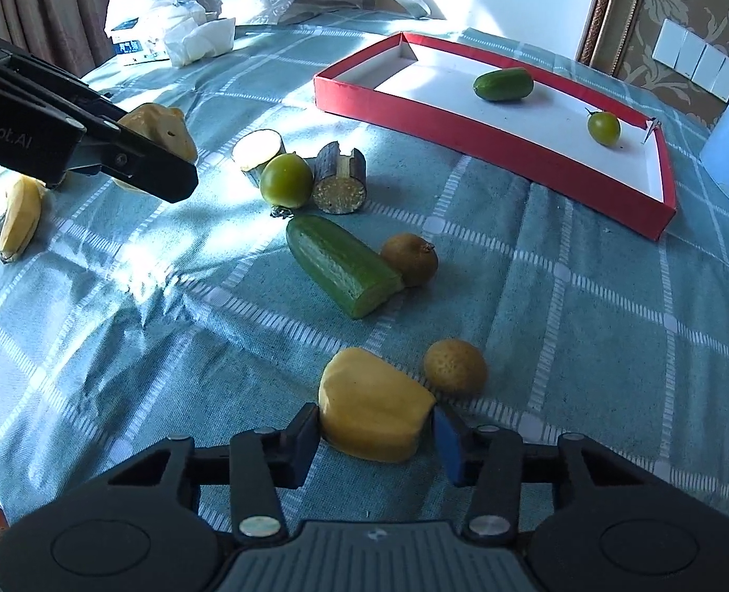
Estimate depth: the point at (486,43).
47.0 centimeters
Estimate depth: the point at (383,18).
51.9 centimeters
Estimate depth: the point at (118,310).
20.4 centimeters
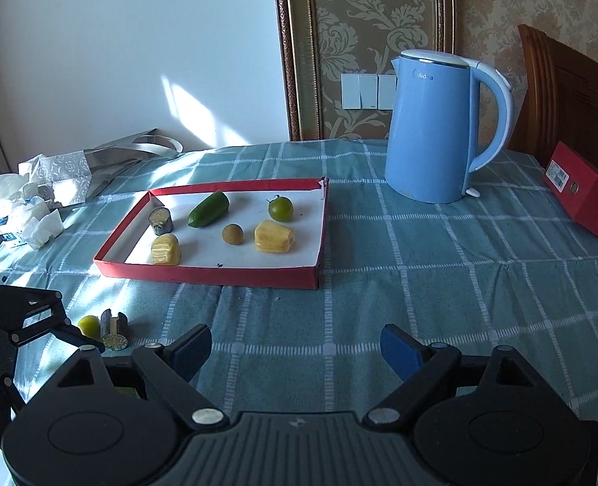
Estimate depth: the point at (358,254).
37.0 centimeters
Estimate depth: the point at (296,278).
31.9 centimeters
Estimate depth: the point at (359,243).
38.6 centimeters
